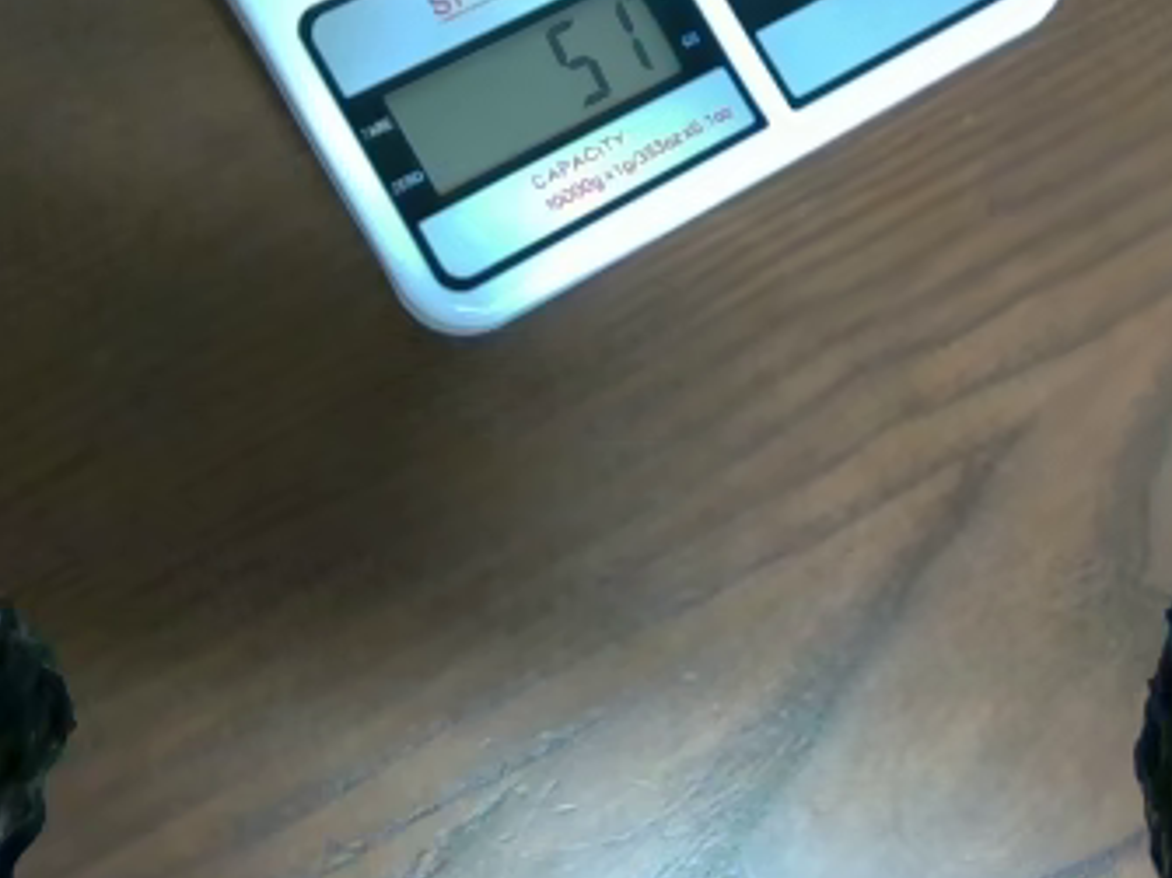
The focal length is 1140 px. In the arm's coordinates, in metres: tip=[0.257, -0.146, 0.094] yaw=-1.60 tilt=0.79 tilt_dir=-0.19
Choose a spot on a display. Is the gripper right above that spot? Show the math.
Display: pixel (551, 75)
Going straight down, the gripper lands at: (503, 676)
Error right in the image ≈ 0.003 m
Error up in the image ≈ 0.101 m
Image right, in the arm's axes = (cos(yaw), sin(yaw)) = (cos(-1.60), sin(-1.60)) = (-0.029, -1.000)
Image up, in the arm's axes = (-sin(yaw), cos(yaw)) = (1.000, -0.029)
Move = error right · image right + error up · image up = 0.003 · (-0.029, -1.000) + 0.101 · (1.000, -0.029) = (0.101, -0.006) m
New position = tip + move = (0.257, -0.146) + (0.101, -0.006) = (0.358, -0.152) m
Length of the move = √(0.101² + (-0.006)²) = 0.101 m
Lined up (within 0.02 m)? 0.101 ≥ 0.02, so no
